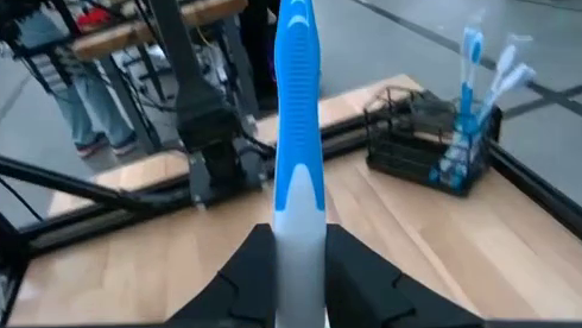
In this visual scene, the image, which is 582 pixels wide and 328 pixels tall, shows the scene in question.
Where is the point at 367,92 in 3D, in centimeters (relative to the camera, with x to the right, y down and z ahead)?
(15.2, -14.4, 79.3)

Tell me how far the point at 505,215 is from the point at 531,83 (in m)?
2.039

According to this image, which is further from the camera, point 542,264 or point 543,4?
point 543,4

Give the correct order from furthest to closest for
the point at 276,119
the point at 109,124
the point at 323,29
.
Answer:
1. the point at 323,29
2. the point at 109,124
3. the point at 276,119

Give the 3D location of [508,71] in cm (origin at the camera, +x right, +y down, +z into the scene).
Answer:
(25.0, -10.6, 46.4)

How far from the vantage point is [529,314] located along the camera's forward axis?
15.29 inches

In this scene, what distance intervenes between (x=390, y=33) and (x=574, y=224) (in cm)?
287.6

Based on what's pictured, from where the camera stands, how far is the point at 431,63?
2584 mm

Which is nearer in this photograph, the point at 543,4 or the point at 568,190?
the point at 568,190

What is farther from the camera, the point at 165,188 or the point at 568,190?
the point at 568,190

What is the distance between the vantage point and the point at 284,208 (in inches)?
3.85

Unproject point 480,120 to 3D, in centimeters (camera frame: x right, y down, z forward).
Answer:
(22.4, -5.1, 47.6)

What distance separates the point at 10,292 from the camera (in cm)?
54.0

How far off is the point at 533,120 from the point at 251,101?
1.400 metres

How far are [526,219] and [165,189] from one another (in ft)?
1.716

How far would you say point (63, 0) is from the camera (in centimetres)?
164.3

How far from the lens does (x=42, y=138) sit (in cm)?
279.5

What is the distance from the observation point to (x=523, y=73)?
433 mm

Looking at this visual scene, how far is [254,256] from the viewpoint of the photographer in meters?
0.082

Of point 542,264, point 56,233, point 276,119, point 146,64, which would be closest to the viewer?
point 542,264

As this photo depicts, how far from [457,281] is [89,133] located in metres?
2.356

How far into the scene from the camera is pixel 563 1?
9.384ft

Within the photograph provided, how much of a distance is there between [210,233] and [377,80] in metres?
2.189
